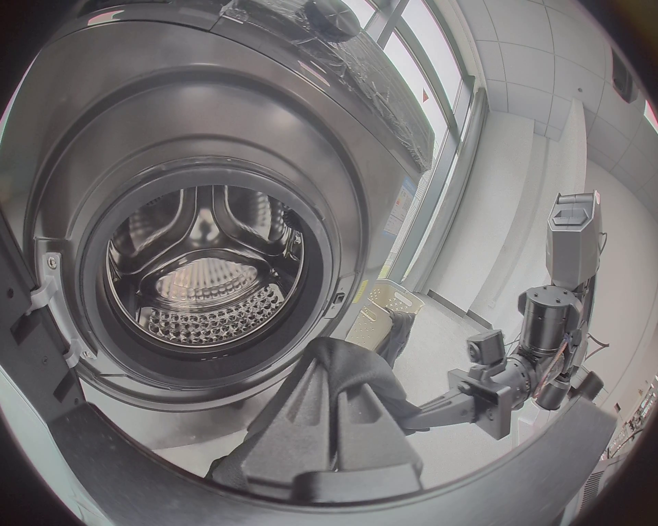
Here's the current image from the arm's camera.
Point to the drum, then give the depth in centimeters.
<199, 273>, 41.0 cm

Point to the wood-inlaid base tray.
I don't see the wood-inlaid base tray anywhere in the frame.

